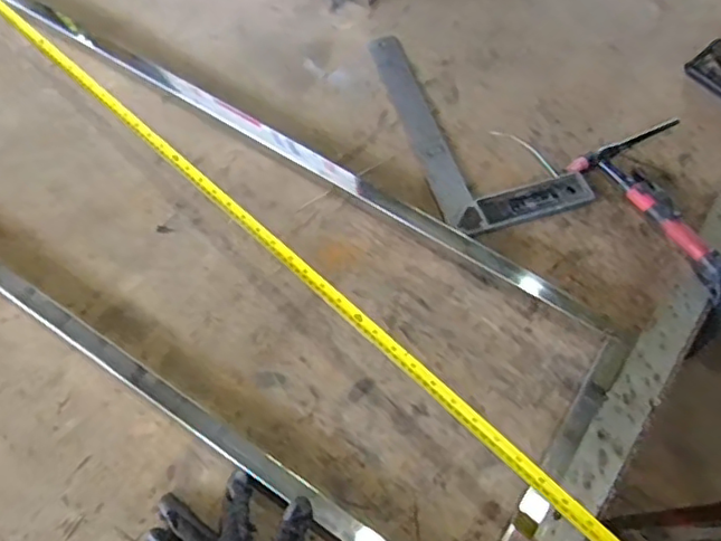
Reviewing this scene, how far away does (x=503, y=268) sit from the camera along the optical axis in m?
0.775

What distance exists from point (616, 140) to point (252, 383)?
595mm

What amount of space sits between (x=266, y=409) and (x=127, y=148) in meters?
0.411

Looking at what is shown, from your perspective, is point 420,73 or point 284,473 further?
point 420,73

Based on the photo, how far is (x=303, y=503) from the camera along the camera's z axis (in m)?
0.627

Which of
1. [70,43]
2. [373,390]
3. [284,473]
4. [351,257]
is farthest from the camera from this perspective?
[70,43]

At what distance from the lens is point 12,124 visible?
86.1 cm

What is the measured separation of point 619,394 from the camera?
2.421 ft

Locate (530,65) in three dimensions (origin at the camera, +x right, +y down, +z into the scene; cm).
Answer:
(24.7, -29.9, 95.3)

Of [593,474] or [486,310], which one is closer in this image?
[593,474]

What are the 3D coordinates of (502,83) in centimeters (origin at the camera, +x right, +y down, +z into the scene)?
(20.3, -26.9, 93.8)

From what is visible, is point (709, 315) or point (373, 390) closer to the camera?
point (373, 390)

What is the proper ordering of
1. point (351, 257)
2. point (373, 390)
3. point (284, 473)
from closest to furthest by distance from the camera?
point (284, 473) → point (373, 390) → point (351, 257)

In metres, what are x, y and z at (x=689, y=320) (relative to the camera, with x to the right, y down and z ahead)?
(0.386, 0.059, 0.779)

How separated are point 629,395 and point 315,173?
0.457 metres

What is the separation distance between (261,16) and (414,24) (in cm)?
23.1

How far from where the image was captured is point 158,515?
2.119ft

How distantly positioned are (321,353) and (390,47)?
48.0 cm

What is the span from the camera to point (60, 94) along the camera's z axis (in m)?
0.880

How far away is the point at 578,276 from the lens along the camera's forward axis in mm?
795

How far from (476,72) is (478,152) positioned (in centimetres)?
14.5

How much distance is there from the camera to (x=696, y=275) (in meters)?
0.809

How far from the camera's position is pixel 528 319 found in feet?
2.533
